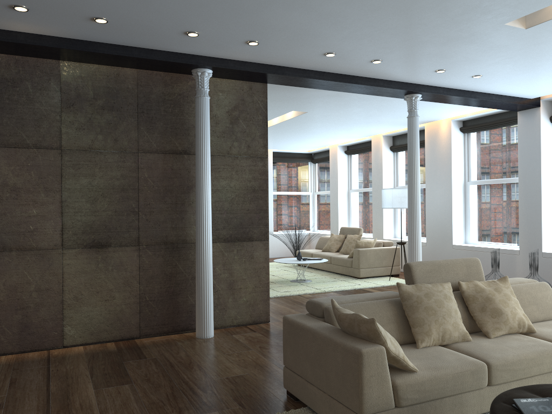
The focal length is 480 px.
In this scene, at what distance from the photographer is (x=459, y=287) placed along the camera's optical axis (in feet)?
12.9

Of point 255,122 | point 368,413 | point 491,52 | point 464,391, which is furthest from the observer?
point 255,122

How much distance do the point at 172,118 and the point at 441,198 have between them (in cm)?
585

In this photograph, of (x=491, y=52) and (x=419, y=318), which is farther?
(x=491, y=52)

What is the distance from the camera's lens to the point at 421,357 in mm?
3159

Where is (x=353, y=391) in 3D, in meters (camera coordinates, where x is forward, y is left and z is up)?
(2.73, -0.44, -1.05)

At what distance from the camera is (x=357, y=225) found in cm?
1223

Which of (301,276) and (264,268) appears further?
(301,276)

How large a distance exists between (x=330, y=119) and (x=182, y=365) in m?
5.73

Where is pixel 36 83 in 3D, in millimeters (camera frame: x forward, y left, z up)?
(4731, 2366, 1224)

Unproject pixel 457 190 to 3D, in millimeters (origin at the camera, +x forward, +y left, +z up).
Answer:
(8976, -3416, 309)

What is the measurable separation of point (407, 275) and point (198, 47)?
116 inches

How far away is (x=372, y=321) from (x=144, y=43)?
3456 mm

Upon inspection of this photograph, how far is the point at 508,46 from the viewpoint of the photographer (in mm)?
4834

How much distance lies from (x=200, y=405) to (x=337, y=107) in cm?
547

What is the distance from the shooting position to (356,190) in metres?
12.2

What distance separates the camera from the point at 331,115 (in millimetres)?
8301

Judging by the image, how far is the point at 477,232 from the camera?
28.9 feet

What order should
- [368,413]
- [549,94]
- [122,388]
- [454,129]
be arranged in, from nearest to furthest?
[368,413]
[122,388]
[549,94]
[454,129]

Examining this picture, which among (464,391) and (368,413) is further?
(464,391)

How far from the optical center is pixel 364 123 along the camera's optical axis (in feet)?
30.0

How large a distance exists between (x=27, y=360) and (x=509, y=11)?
5242mm

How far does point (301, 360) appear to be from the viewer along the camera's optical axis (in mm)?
3292
